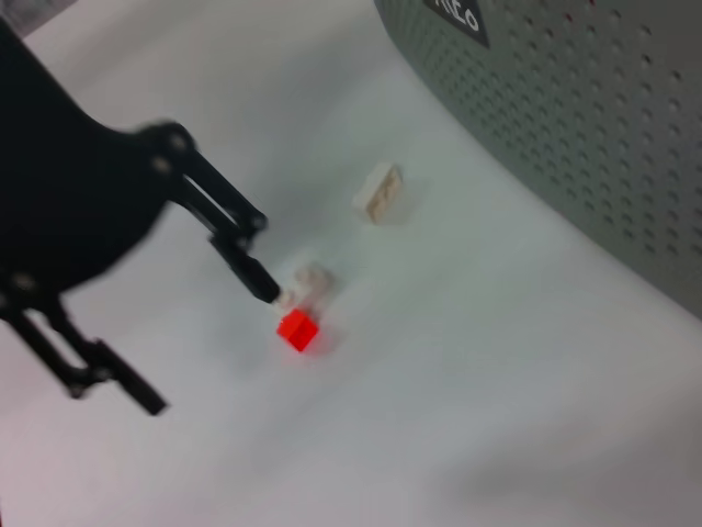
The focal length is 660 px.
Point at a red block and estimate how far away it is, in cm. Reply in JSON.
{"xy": [297, 327], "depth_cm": 32.3}
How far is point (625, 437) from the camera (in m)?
0.256
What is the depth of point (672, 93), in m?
0.180
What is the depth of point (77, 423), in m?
0.363
